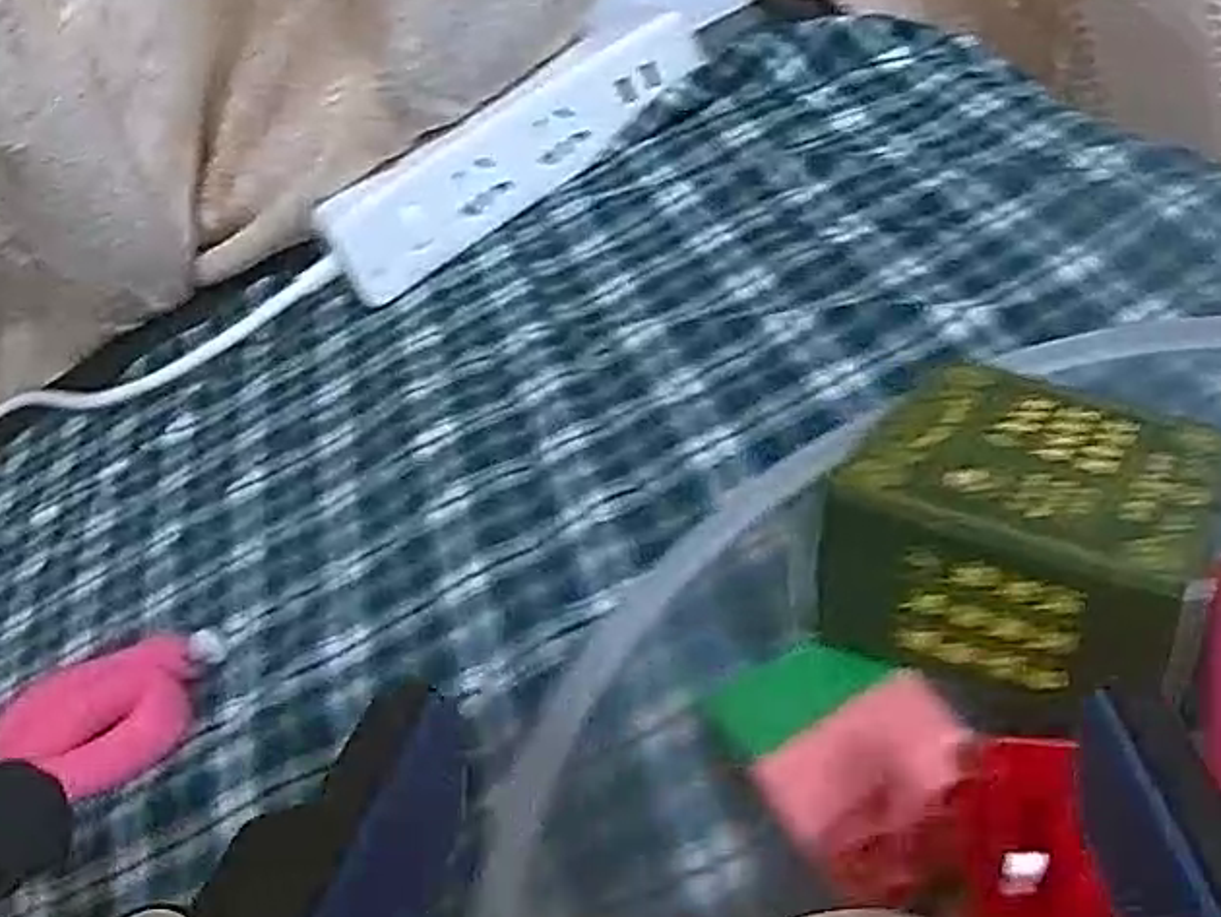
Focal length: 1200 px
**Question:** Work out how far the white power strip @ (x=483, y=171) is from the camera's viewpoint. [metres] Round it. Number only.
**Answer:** 0.49

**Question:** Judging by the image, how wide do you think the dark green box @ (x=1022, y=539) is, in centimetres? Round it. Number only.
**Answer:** 6

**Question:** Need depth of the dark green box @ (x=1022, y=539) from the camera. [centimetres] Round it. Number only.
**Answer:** 19

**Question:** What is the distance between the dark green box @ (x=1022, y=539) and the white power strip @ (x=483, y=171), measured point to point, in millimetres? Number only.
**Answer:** 363

